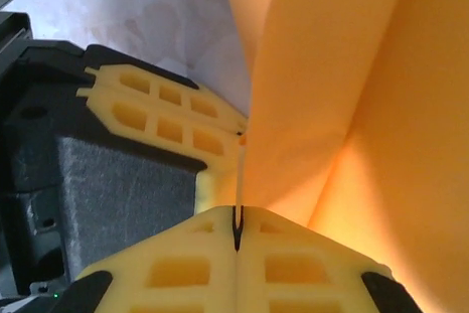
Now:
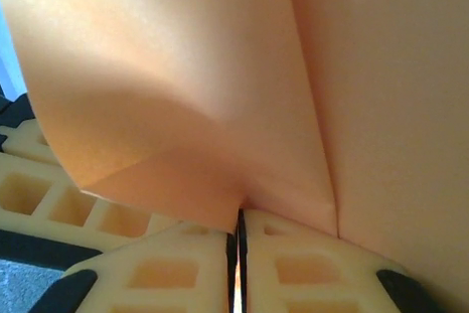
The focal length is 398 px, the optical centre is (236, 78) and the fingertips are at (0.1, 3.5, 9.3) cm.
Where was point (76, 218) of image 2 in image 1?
[176, 138]
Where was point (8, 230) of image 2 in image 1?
[133, 139]
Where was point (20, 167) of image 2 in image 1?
[122, 96]
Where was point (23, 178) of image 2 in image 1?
[127, 104]
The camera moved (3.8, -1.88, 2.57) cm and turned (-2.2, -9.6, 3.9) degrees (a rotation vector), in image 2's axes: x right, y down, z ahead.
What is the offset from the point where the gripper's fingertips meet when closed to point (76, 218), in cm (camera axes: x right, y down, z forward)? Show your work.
In image 1: (176, 138)
Lens distortion: small
Corrected for the turn = (176, 138) rotated by (2.2, 9.6, -3.9) degrees = (247, 124)
Parallax in x = 247 - 76 = 171 px
Pixels from centre = 247 - 236 = 11 px
Depth = (focal length * move right - pixels from centre * move ahead) / parallax = (398 * 3.8 - 11 * 2.57) / 171 = (1512.4 - 28.27) / 171 = 1484.13 / 171 = 8.7 cm
Right of the camera = (x - centre x) * depth / focal length = (76 - 236) * 8.7 / 398 = -3.5 cm
Down from the camera = (y - centre y) * depth / focal length = (218 - 78) * 8.7 / 398 = 3.1 cm
From the fingertips = (right, down, depth) - fingertips = (-3.5, 3.1, 8.7) - (0.1, 3.5, 9.3) = (-3.6, -0.4, -0.6) cm
Between the fingers? maybe
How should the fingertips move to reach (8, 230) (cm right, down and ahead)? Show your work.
In image 1: (133, 139)
Lens distortion: small
Corrected for the turn = (133, 139) rotated by (2.2, 9.6, -3.9) degrees = (206, 126)
Parallax in x = 206 - 8 = 198 px
Pixels from centre = 206 - 236 = -30 px
Depth = (focal length * move right - pixels from centre * move ahead) / parallax = (398 * 3.8 - (-30) * 2.57) / 198 = (1512.4 - (-77.1)) / 198 = 1589.5 / 198 = 8.0 cm
Right of the camera = (x - centre x) * depth / focal length = (8 - 236) * 8.0 / 398 = -4.6 cm
Down from the camera = (y - centre y) * depth / focal length = (230 - 78) * 8.0 / 398 = 3.1 cm
From the fingertips = (right, down, depth) - fingertips = (-4.6, 3.1, 8.0) - (0.1, 3.5, 9.3) = (-4.7, -0.4, -1.3) cm
Between the fingers? maybe
